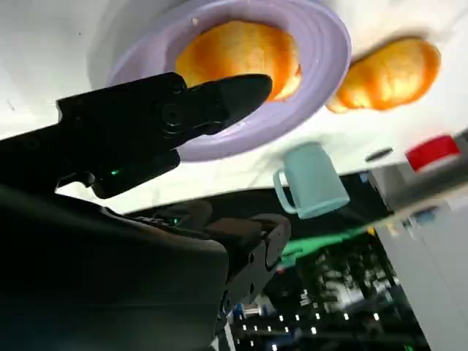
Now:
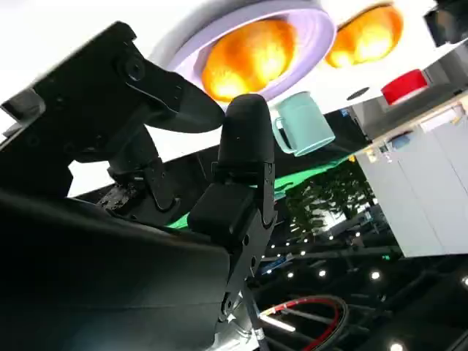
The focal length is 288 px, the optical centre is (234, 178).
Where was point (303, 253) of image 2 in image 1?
[313, 330]
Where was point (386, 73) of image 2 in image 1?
[412, 134]
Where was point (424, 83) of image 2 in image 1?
[456, 151]
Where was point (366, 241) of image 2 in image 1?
[386, 326]
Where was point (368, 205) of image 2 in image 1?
[388, 284]
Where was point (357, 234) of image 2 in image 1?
[376, 317]
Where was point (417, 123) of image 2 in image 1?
[443, 198]
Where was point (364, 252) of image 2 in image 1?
[383, 339]
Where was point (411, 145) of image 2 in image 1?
[436, 222]
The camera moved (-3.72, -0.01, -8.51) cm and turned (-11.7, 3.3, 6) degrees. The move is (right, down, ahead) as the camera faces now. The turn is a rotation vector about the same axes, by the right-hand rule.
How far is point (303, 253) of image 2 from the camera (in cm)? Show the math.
Match in image 1: (313, 330)
Lens distortion: small
With the camera's turn undone = (313, 330) rotated by (11.7, -3.3, -6) degrees = (301, 253)
Parallax in x = 301 − 303 = -2 px, too small to triangulate
Estimated depth ≈ 420.5 cm
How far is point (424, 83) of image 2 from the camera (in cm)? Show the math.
Match in image 1: (456, 151)
Lens distortion: small
With the camera's turn undone = (456, 151) rotated by (11.7, -3.3, -6) degrees = (433, 69)
Parallax in y = 69 − 83 = -14 px
Pixels from centre = 69 − 178 = -109 px
Depth = (focal length × move down − pixels from centre × move ahead) / parallax = (288 × (-0.01) − (-109) × (-8.51)) / (-14) = (-2.88 − 927.59) / (-14) = -930.47 / (-14) = 66.5 cm
